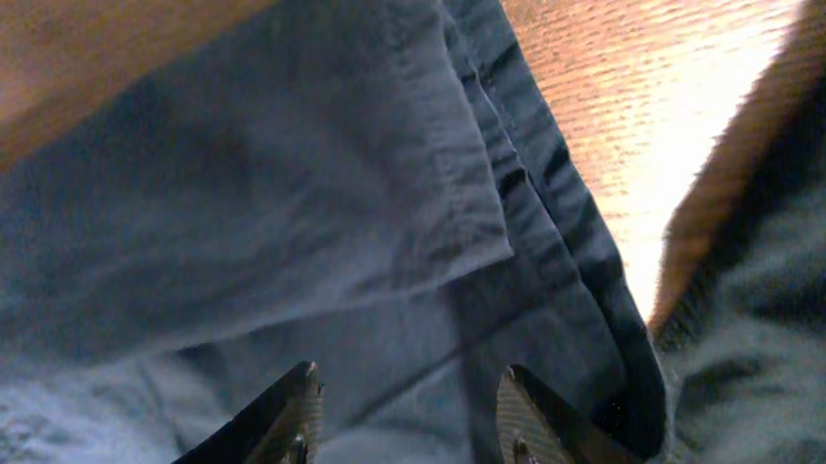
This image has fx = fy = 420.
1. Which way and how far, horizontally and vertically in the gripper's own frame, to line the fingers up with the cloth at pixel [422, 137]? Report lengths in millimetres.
4 millimetres to the right / 43 millimetres up.
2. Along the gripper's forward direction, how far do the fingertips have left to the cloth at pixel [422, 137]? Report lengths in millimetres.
62 millimetres.
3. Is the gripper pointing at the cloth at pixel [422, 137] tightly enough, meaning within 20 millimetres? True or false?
False.
